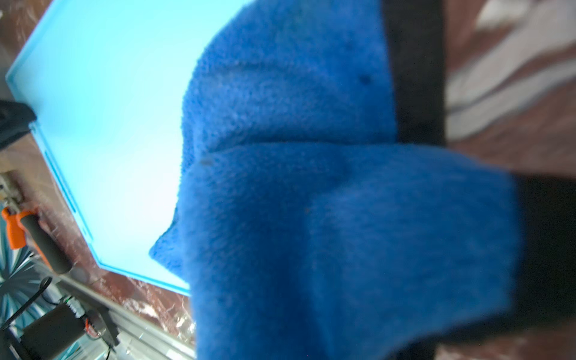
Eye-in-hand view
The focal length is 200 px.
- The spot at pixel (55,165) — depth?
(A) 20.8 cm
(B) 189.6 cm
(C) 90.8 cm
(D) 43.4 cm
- A
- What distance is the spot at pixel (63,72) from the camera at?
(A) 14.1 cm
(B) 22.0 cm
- A
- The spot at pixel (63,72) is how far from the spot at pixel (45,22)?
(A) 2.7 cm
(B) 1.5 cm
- A
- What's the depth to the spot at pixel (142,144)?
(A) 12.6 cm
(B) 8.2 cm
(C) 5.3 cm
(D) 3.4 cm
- A
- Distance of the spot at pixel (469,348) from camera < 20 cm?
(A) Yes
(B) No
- A
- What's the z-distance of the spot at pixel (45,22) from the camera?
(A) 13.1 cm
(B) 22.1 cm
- A
